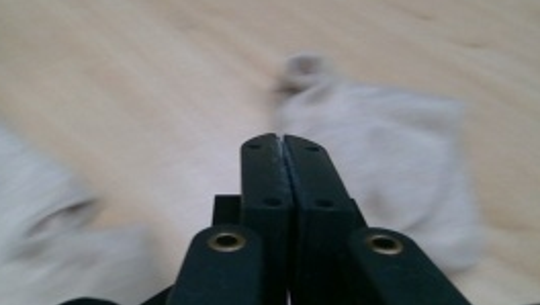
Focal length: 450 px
What depth does the camera see the bunched sock at [397, 158] at? (in cm)
20.1
What depth does the camera see the point at [438, 150] at? (in cm)
20.8
What depth does the camera see the point at [23, 50] at? (in cm)
21.4
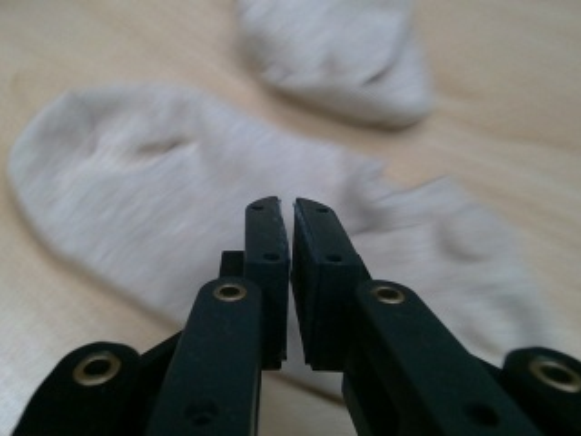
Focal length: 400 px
What depth does the camera see the bunched sock at [333, 55] at? (in cm)
16.5
What depth does the camera see the flat sock at [142, 180] at? (in cm)
13.6
What depth does the camera see the point at [356, 146] at? (in cm)
16.1
